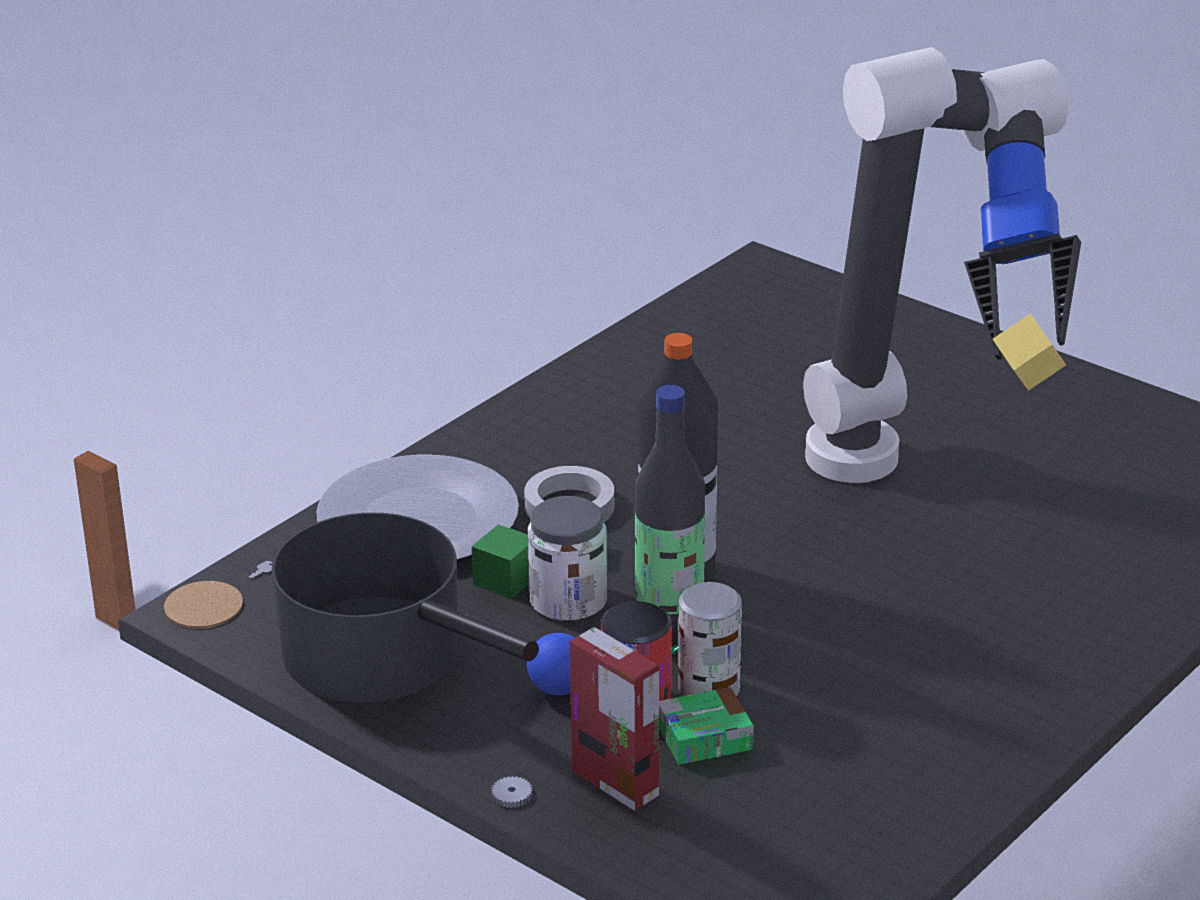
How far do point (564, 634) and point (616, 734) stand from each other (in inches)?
8.18

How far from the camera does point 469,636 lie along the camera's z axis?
268.3cm

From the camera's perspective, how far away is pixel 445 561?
2.855 m

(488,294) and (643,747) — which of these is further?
(488,294)

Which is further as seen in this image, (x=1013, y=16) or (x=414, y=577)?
(x=1013, y=16)

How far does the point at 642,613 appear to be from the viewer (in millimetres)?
2724

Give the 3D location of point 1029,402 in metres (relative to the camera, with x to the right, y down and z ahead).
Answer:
(0.546, -0.060, 3.294)

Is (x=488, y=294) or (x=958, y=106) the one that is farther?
(x=488, y=294)

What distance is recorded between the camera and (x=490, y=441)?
10.591 ft

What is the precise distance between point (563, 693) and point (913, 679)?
380 mm

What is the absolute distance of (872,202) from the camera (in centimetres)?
292.2

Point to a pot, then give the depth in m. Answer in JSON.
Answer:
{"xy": [368, 583], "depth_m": 2.929}

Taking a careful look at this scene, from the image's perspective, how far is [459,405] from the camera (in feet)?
16.646

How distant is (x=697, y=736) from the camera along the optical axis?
2672mm

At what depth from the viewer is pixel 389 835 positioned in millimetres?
3985

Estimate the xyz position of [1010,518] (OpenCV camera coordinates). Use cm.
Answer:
(48.6, 8.1, 306.8)

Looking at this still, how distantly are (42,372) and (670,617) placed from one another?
266.5cm

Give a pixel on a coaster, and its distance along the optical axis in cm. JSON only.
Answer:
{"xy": [203, 604], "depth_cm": 293.0}

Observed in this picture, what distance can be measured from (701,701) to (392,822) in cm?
139.4
